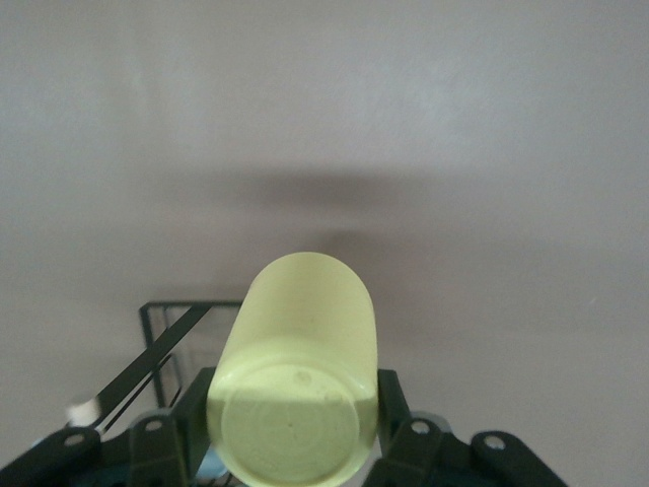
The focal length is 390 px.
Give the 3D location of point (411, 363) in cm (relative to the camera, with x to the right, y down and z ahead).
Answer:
(8.1, 11.4, 37.6)

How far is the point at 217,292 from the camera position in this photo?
38.1 centimetres

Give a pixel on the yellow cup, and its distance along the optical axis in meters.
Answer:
(297,373), 0.123 meters

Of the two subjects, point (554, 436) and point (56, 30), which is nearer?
point (56, 30)

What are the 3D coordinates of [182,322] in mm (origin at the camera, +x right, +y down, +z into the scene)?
(-126, 67, 341)

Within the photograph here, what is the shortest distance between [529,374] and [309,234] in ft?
0.800

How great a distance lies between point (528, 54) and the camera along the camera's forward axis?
298 millimetres

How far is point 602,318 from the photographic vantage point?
0.343 m

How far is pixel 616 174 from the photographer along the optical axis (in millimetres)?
313

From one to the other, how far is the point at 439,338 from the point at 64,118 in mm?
400

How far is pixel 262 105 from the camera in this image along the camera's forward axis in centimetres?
33.1

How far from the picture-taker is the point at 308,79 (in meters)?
0.321

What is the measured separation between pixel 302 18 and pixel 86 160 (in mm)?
234

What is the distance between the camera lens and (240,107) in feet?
1.093

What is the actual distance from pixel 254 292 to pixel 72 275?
0.315 m

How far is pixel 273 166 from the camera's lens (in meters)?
0.343

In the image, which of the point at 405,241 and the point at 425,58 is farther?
the point at 405,241

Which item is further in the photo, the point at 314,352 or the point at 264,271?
the point at 264,271
